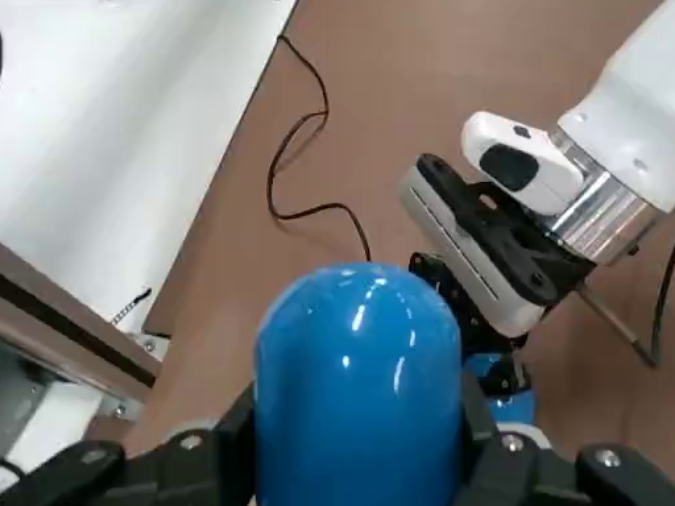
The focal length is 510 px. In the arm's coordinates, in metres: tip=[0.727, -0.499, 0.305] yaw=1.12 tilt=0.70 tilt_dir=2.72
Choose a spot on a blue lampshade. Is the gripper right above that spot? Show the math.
Blue lampshade: pixel (355, 398)
Going straight down, the gripper lands at: (369, 391)
Error right in the image ≈ 0.002 m
Error up in the image ≈ -0.014 m
Image right, in the arm's axes = (cos(yaw), sin(yaw)) = (cos(1.12), sin(1.12)) = (0.436, 0.900)
Image up, in the arm's axes = (-sin(yaw), cos(yaw)) = (-0.900, 0.436)
Move = error right × image right + error up × image up = 0.002 × (0.436, 0.900) + (-0.014) × (-0.900, 0.436) = (0.013, -0.004) m
New position = tip + move = (0.727, -0.499) + (0.013, -0.004) = (0.740, -0.503) m
Length of the move = √(0.013² + (-0.004)²) = 0.014 m
Lined up (within 0.02 m)? 0.014 < 0.02, so yes
